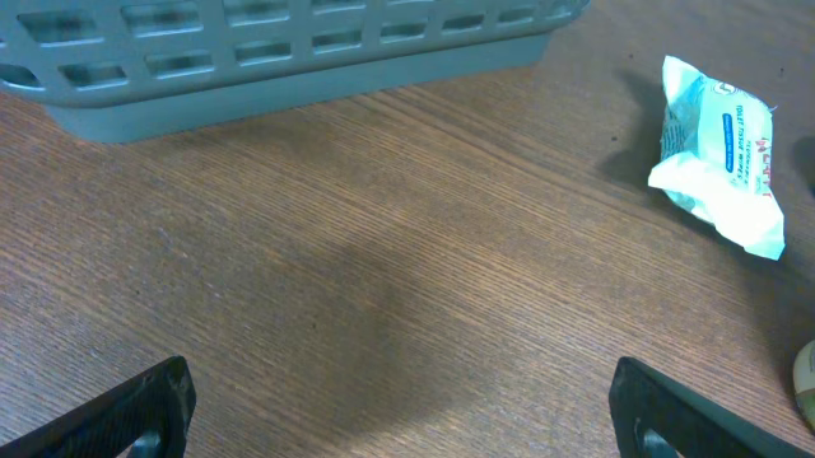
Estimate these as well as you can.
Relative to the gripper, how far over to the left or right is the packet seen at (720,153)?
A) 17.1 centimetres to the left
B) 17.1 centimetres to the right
B
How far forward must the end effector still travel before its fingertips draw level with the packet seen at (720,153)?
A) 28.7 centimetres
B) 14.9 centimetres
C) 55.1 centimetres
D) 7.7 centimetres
B
